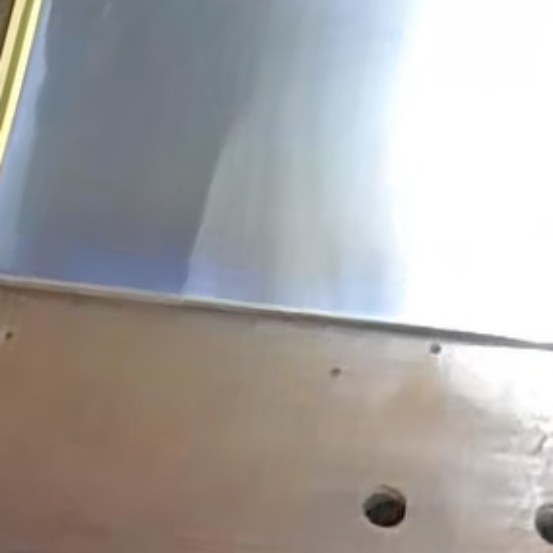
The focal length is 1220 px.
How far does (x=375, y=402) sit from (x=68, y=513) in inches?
6.16

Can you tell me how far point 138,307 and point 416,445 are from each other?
15.2 centimetres

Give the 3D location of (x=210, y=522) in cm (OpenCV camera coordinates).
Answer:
(-3.0, 11.1, 56.0)

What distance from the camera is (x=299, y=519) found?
56.7cm

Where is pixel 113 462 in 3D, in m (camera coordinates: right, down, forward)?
(-0.076, 0.086, 0.568)

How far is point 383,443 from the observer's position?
1.936 feet

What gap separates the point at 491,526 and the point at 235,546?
118mm

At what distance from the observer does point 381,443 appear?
590 millimetres

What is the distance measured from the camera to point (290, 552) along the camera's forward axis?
0.558 meters

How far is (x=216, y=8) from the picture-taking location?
779 mm

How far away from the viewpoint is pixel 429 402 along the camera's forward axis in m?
0.605

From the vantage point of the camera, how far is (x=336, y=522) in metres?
0.569

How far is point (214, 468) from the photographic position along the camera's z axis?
57.4cm

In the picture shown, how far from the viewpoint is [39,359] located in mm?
592

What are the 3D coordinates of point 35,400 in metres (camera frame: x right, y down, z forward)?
(-0.114, 0.059, 0.578)
